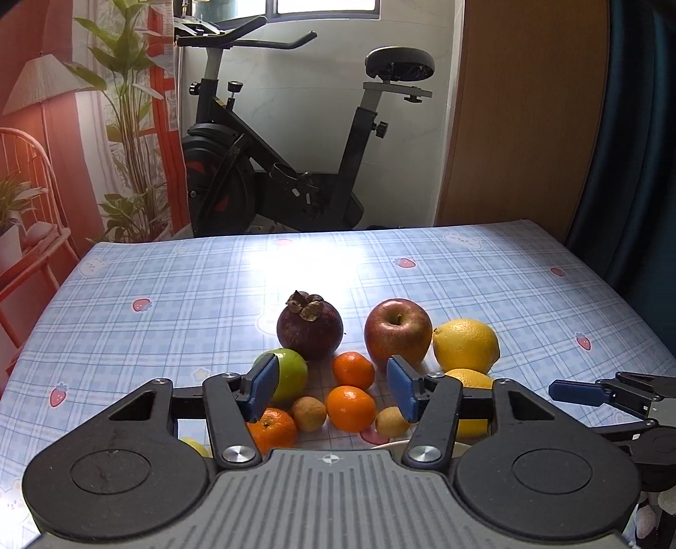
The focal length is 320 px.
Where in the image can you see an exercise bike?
(271, 161)

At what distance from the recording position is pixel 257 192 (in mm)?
1157

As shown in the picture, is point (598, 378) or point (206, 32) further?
point (206, 32)

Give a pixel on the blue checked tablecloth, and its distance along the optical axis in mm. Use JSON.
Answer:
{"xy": [169, 296], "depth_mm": 360}

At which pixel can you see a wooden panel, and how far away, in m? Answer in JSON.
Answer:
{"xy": [520, 114], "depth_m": 0.477}

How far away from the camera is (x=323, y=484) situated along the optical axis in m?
0.051

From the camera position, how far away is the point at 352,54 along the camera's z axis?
3.205 ft

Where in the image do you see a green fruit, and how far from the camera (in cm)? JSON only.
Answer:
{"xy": [292, 374], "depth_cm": 23.8}

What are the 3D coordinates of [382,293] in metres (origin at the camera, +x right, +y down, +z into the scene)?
(0.057, 0.010, 0.379)

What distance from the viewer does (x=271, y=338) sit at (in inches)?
12.44

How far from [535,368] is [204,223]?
49.92 inches

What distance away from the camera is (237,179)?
3.597ft

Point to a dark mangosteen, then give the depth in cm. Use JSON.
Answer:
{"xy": [309, 323], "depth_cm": 26.7}

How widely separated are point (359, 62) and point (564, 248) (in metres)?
1.000

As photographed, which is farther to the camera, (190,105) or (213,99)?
(190,105)

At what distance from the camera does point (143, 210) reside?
87.9 centimetres

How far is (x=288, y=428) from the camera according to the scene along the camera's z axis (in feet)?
0.695

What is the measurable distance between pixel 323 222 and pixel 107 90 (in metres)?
0.869

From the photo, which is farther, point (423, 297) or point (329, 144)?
point (329, 144)

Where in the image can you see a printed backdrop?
[64,148]

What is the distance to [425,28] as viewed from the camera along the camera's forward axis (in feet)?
2.806

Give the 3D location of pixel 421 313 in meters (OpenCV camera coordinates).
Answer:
(0.077, 0.025, 0.271)

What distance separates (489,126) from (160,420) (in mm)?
669
